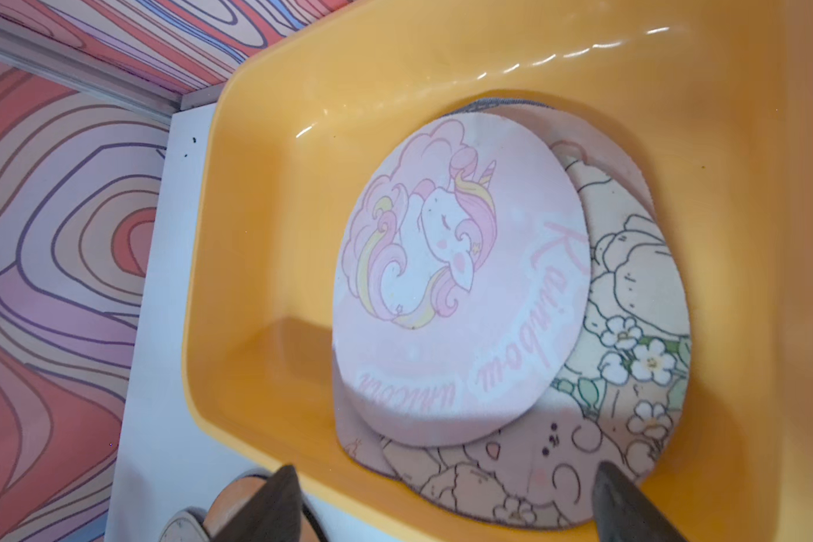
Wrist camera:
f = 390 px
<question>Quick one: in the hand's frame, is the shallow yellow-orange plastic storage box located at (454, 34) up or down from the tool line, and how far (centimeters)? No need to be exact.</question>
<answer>Up: 10 centimeters.</answer>
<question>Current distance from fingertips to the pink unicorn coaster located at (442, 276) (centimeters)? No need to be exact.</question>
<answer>14 centimeters.</answer>
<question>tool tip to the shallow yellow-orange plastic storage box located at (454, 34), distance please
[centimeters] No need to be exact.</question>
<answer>23 centimeters.</answer>
